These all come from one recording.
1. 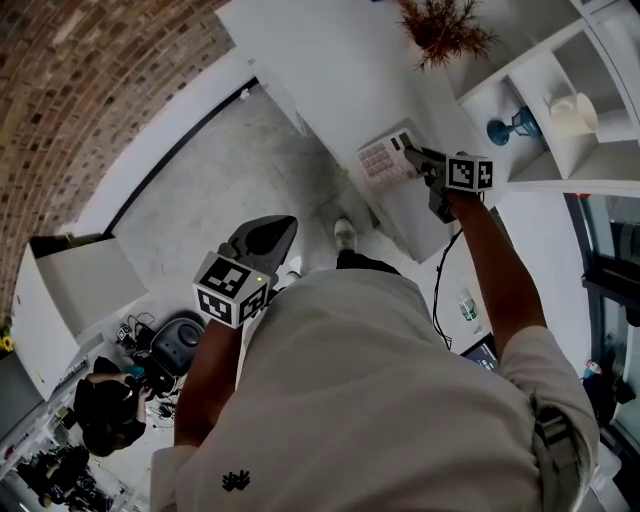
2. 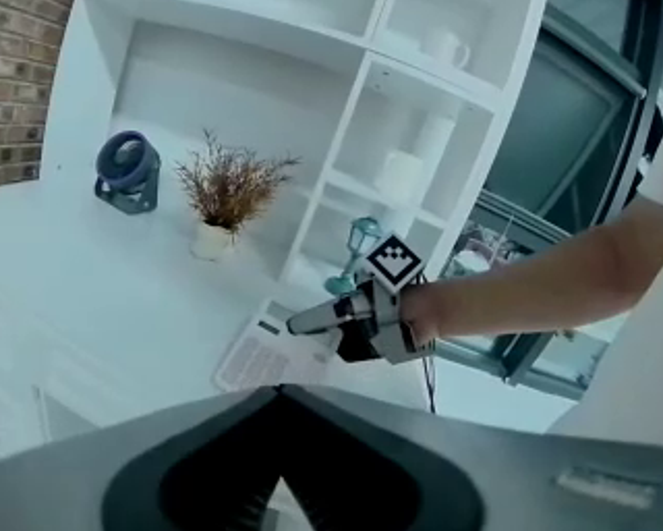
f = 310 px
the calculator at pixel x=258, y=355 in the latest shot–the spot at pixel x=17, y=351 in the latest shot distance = 39 centimetres
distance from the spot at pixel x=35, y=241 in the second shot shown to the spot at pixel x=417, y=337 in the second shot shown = 65 centimetres
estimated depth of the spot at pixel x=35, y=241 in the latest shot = 41 centimetres
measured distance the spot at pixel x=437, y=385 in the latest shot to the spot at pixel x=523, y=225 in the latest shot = 76 centimetres
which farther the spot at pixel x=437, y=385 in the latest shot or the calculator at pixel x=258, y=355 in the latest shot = the spot at pixel x=437, y=385 in the latest shot
